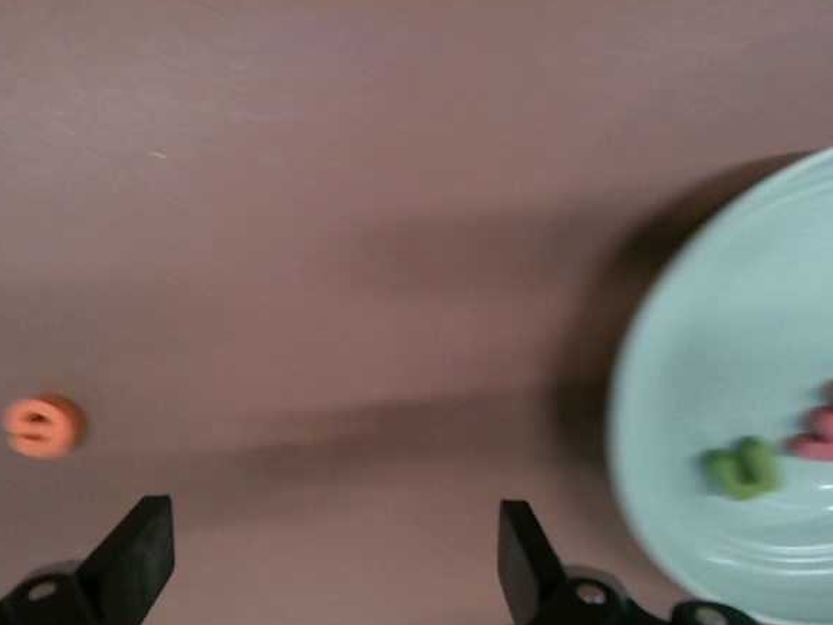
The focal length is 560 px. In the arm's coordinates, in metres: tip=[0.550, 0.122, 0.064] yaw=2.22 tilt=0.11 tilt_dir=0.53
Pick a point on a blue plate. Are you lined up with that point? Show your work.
Blue plate: pixel (726, 358)
Going straight down, the gripper lands at: (351, 416)
Error right in the picture: about 0.149 m
Error up in the picture: about 0.026 m
Picture right, in the arm's axes = (cos(yaw), sin(yaw)) = (cos(2.22), sin(2.22)) = (-0.605, 0.797)
Picture up, in the arm's axes = (-sin(yaw), cos(yaw)) = (-0.797, -0.605)
Move = error right * picture right + error up * picture up = 0.149 * (-0.605, 0.797) + 0.026 * (-0.797, -0.605) = (-0.111, 0.103) m
New position = tip + move = (0.550, 0.122) + (-0.111, 0.103) = (0.439, 0.225) m
Length of the move = sqrt((-0.111)^2 + 0.103^2) = 0.151 m
Lined up (within 0.02 m)? 0.151 >= 0.02, so no
